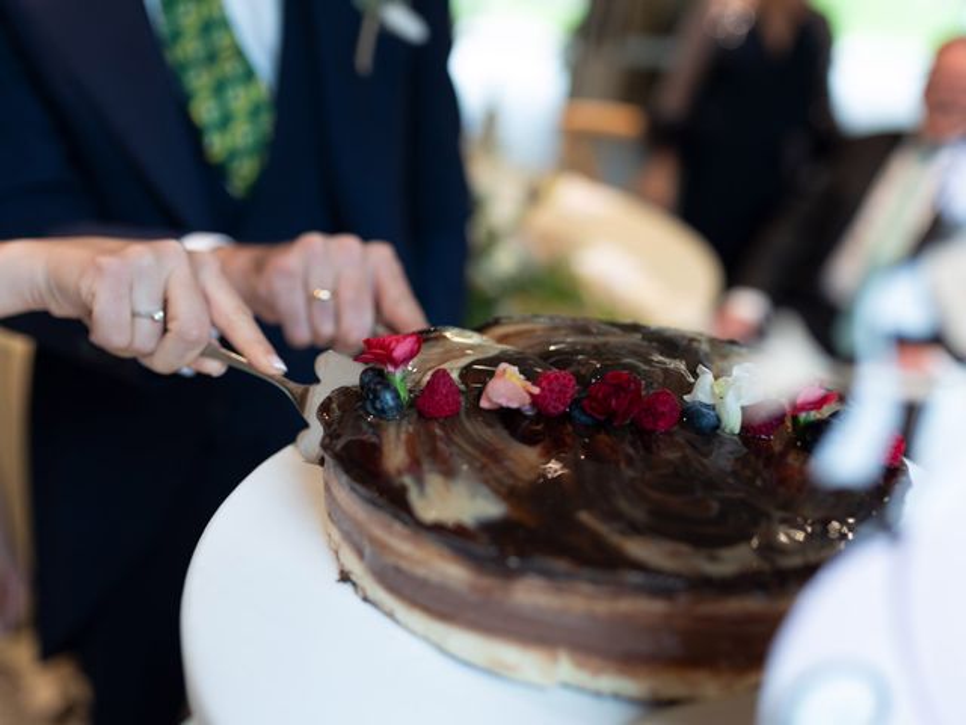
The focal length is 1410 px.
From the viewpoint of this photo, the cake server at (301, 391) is 27.8 inches away.
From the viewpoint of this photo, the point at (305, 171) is 39.8 inches away.
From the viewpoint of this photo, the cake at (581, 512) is 23.9 inches away.
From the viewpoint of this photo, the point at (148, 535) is 36.4 inches away.
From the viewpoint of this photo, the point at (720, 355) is 29.7 inches away.
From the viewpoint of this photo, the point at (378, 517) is 24.3 inches away.
